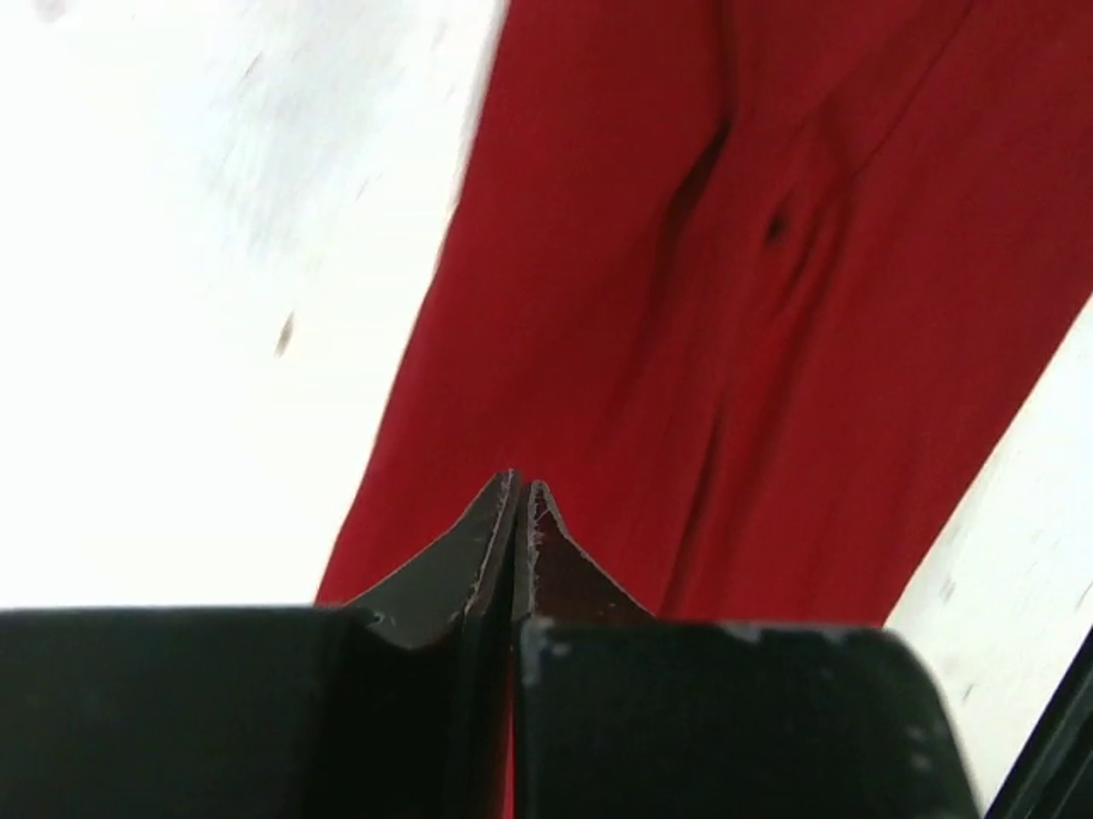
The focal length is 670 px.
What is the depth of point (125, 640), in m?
0.032
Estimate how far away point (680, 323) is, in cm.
24.0
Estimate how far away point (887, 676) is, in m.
0.031
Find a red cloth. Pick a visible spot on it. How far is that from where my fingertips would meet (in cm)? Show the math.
Where the fingertips would meet: at (520, 494), depth ≈ 14.9 cm
Red cloth: at (764, 273), depth ≈ 23.6 cm
Ahead = object depth - fingertip depth = 23.6 - 14.9 = 8.7 cm
Right of the fingertips ≈ 8.3 cm
Down from the fingertips ≈ -6.8 cm
Total distance = √(ahead² + right² + down²) = √(8.7² + 8.3² + (-6.8)²) = 13.8 cm
